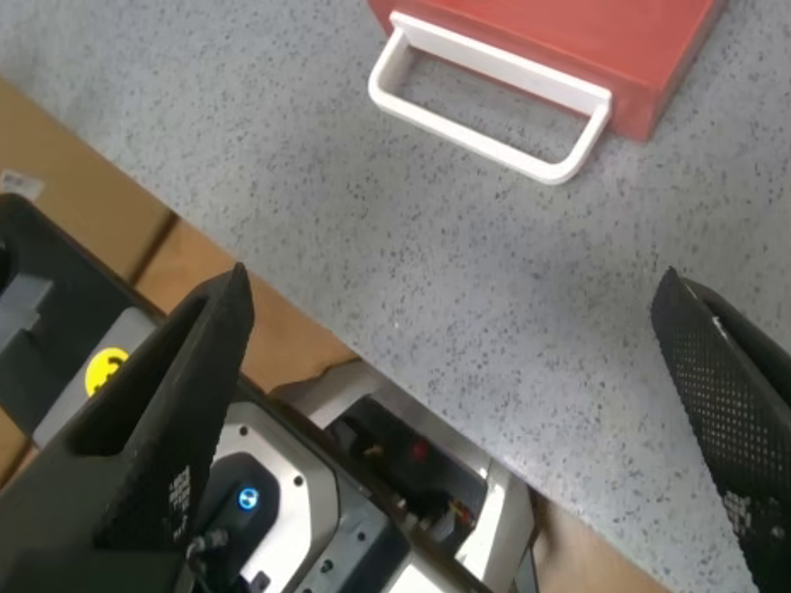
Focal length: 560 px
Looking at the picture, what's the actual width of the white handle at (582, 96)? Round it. Something like 2 in.
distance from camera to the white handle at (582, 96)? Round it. The camera is 12 in from the white handle at (582, 96).
